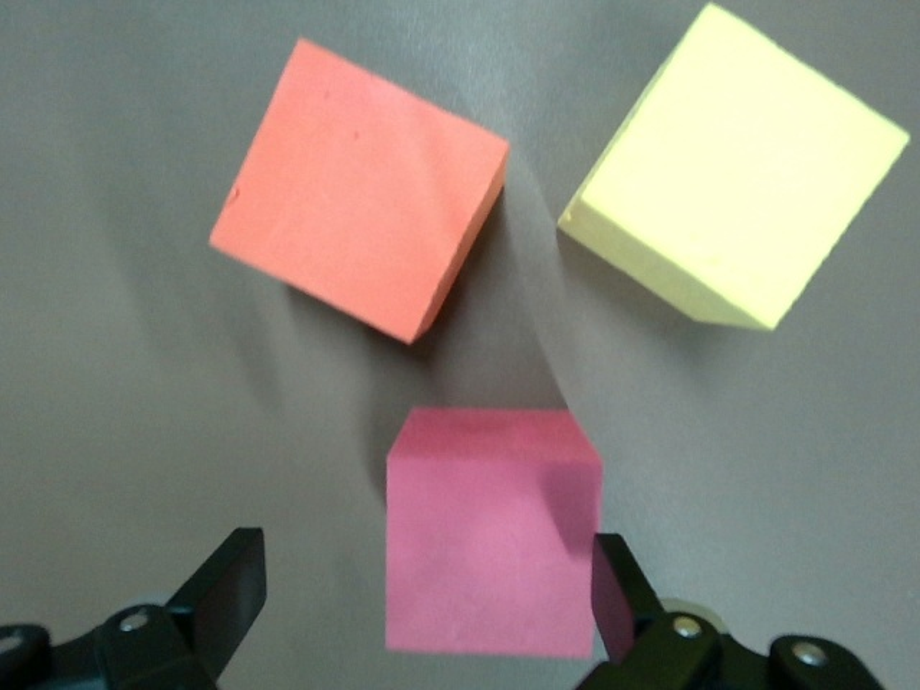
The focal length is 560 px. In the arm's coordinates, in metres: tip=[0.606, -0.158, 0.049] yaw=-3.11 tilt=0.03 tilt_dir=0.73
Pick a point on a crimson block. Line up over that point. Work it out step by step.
Crimson block: pixel (492, 526)
Spot straight below the gripper: (429, 561)
Error right in the picture ≈ 0.018 m
Error up in the picture ≈ 0.012 m
Picture right, in the arm's axes = (cos(yaw), sin(yaw)) = (cos(-3.11), sin(-3.11)) = (-1.000, -0.032)
Picture up, in the arm's axes = (-sin(yaw), cos(yaw)) = (0.032, -1.000)
Move = error right × picture right + error up × picture up = 0.018 × (-1.000, -0.032) + 0.012 × (0.032, -1.000) = (-0.018, -0.013) m
New position = tip + move = (0.606, -0.158) + (-0.018, -0.013) = (0.588, -0.171) m
Length of the move = √((-0.018)² + (-0.013)²) = 0.022 m
Lined up before the move (within 0.02 m)? 0.022 ≥ 0.02, so no
